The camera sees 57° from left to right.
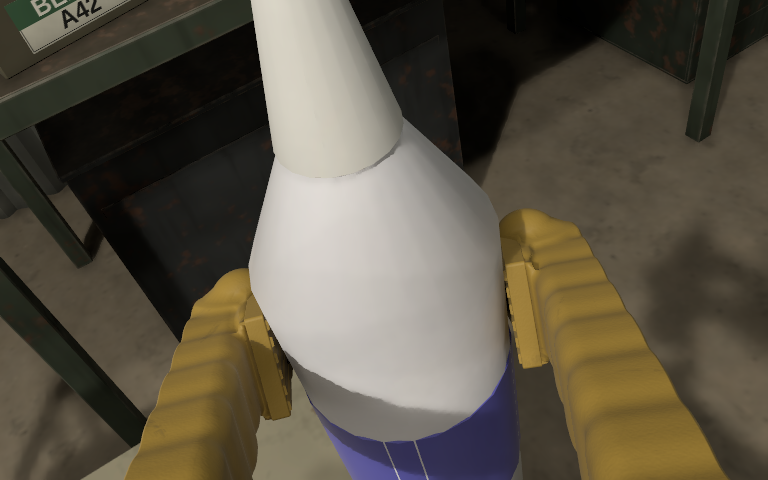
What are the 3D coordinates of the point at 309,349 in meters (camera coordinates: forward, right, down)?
(0.181, -0.019, 0.028)

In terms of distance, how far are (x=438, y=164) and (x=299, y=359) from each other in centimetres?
6.5

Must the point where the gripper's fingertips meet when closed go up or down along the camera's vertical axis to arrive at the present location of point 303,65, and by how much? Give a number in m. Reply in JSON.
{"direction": "up", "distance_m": 0.055}

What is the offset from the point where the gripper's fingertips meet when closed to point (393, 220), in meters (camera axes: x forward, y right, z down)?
(-0.069, 0.000, -0.025)

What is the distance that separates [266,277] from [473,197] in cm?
5.8

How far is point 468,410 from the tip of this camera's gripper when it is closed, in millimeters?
44

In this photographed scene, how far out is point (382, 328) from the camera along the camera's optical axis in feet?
0.563

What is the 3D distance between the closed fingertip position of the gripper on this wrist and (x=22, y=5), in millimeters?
721

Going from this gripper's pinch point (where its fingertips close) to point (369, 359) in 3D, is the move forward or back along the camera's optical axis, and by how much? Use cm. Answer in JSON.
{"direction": "back", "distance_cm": 5.6}

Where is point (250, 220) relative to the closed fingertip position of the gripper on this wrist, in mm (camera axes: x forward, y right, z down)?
(1065, -250, -57)

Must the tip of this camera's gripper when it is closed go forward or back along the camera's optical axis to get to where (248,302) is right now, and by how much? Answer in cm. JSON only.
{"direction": "back", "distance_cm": 2.2}

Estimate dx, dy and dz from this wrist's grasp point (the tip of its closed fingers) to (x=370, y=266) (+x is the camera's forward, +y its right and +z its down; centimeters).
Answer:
(-6.7, -0.6, -1.4)

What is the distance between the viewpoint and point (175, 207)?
46.93 inches

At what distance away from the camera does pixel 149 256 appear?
122.3 centimetres

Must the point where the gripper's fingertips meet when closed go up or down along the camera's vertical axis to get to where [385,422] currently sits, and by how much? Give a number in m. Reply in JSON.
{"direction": "down", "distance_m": 0.033}

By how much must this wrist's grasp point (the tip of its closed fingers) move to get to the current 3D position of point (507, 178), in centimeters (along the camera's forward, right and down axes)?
(147.8, 29.9, -17.1)

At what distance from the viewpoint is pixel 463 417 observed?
0.695 ft

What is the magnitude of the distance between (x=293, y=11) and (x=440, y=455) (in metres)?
0.146

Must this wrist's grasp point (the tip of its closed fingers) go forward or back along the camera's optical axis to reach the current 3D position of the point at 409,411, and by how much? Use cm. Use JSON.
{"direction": "back", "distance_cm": 3.4}

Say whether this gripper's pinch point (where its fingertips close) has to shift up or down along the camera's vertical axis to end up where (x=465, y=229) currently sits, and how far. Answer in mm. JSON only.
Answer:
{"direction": "up", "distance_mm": 23}
